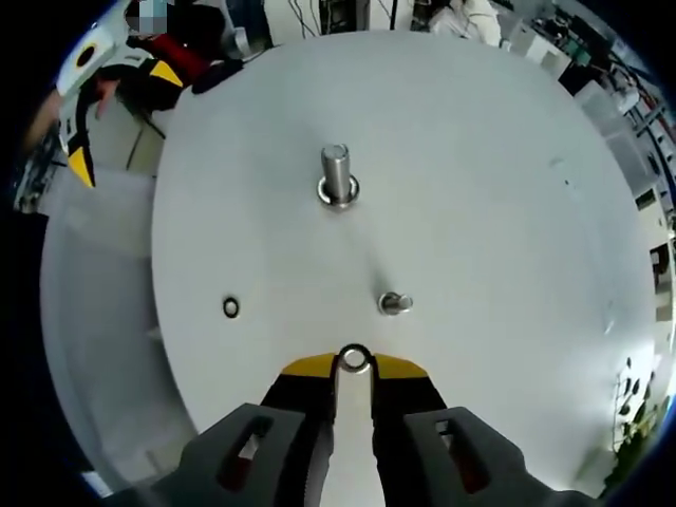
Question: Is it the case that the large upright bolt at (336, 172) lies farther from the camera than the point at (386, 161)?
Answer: no

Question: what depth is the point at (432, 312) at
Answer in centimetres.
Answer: About 17.6 centimetres.

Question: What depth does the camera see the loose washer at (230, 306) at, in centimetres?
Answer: The depth is 18.2 centimetres.

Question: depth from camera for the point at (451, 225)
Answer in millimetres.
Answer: Close to 193 millimetres.

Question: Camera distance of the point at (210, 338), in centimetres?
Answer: Looks like 17.5 centimetres.

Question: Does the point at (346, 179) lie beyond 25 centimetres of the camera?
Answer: no

